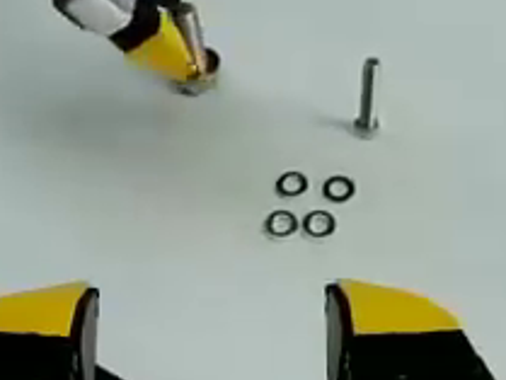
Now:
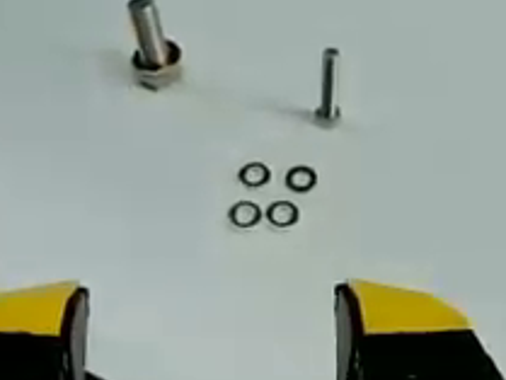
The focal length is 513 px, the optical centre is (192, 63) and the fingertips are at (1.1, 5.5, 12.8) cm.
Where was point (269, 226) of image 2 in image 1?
[306, 236]
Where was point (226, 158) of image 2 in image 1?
[263, 167]
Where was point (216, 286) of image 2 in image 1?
[249, 296]
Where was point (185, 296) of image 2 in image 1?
[218, 306]
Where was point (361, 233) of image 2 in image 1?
[397, 246]
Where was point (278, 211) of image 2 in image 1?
[315, 221]
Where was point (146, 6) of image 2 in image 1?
[187, 12]
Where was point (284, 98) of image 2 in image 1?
[323, 107]
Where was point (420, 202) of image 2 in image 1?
[456, 215]
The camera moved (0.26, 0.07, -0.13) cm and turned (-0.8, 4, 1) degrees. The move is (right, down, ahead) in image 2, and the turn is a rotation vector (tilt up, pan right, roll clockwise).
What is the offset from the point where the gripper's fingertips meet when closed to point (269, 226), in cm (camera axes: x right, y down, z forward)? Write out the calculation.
Match in image 1: (306, 236)
Lens distortion: too large to triangulate
Depth ≈ 27.8 cm
Right of the camera ≈ 4.4 cm
Down from the camera ≈ 9.3 cm
Offset = (right, down, depth) - fingertips = (4.4, 9.3, 27.8) - (1.1, 5.5, 12.8) = (3.3, 3.8, 15.0) cm
Between the fingers? no
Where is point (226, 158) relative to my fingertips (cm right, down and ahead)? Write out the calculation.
Match in image 1: (263, 167)
Lens distortion: small
Corrected for the turn = (263, 167) rotated by (0.8, -4, -1) degrees = (228, 158)
Parallax in x = 228 - 226 = 2 px, too small to triangulate
Depth ≈ 31.8 cm
Right of the camera = (x - centre x) * depth / focal length = (226 - 192) * 31.8 / 513 = 2.1 cm
Down from the camera = (y - centre y) * depth / focal length = (158 - 63) * 31.8 / 513 = 5.9 cm
Offset = (right, down, depth) - fingertips = (2.1, 5.9, 31.8) - (1.1, 5.5, 12.8) = (1.0, 0.4, 19.0) cm
Between the fingers? no
